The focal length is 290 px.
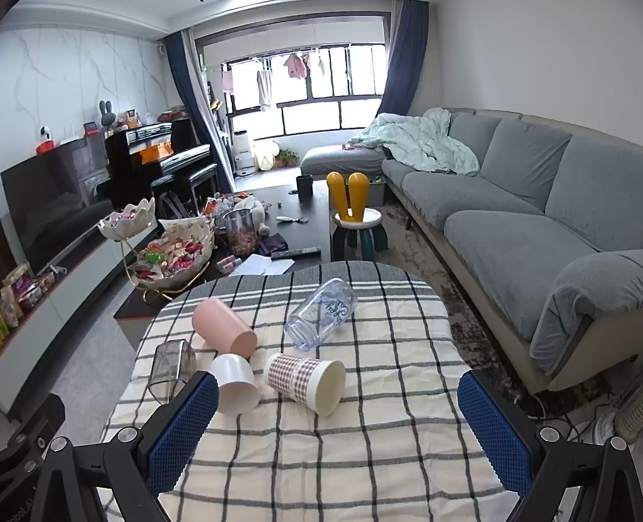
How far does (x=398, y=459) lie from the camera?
0.264 metres

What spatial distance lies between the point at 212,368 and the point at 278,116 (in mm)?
4773

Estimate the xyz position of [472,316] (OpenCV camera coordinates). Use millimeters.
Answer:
(673, 235, 1144)

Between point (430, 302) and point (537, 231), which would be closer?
point (430, 302)

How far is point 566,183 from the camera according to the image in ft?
3.143

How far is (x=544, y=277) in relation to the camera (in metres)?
0.627

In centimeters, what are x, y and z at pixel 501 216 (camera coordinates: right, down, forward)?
(74.7, -20.8, 103.5)

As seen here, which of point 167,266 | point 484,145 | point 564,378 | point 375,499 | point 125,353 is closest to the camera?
point 375,499

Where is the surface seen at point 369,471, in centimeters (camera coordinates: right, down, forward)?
(5.1, 23.3, 25.6)

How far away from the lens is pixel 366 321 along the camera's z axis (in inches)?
18.91

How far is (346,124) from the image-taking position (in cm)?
447.2

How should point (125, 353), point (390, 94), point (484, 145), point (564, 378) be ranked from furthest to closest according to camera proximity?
point (390, 94), point (484, 145), point (125, 353), point (564, 378)

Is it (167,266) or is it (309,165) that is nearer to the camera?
(167,266)

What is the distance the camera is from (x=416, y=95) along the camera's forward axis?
2886 millimetres

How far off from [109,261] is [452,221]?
6.781 ft

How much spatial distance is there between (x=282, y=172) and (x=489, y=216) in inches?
143.79

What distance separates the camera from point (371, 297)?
0.536 meters

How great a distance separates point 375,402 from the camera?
0.340 meters

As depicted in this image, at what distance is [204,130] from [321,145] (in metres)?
2.129

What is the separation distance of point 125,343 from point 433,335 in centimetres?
146.1

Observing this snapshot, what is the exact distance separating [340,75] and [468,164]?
10.574 ft

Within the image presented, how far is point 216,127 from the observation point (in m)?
3.225

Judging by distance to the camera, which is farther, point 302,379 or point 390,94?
point 390,94
